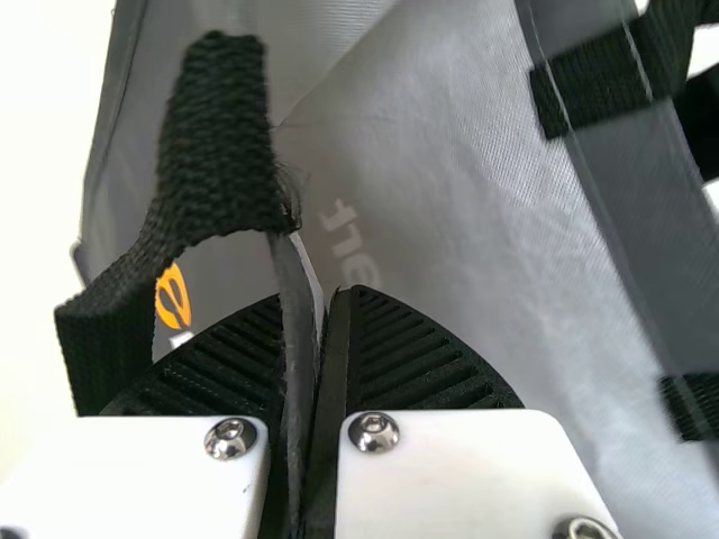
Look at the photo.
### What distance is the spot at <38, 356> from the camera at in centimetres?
about 36.9cm

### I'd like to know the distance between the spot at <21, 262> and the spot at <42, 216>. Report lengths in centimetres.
about 4.7cm

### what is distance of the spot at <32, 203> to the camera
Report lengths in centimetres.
about 40.2cm

